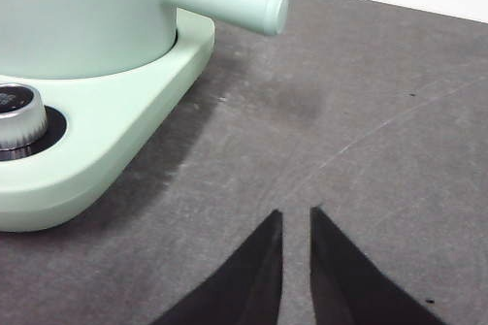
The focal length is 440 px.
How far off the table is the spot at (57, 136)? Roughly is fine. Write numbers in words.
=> six centimetres
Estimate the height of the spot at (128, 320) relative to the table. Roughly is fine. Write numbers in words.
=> zero centimetres
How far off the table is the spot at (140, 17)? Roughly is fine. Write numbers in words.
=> nine centimetres
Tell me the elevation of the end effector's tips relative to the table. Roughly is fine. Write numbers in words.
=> twelve centimetres
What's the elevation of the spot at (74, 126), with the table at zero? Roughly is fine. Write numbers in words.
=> six centimetres
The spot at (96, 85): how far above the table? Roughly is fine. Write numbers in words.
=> six centimetres
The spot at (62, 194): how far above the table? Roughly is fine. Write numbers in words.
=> five centimetres
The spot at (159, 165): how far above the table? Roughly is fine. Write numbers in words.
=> zero centimetres
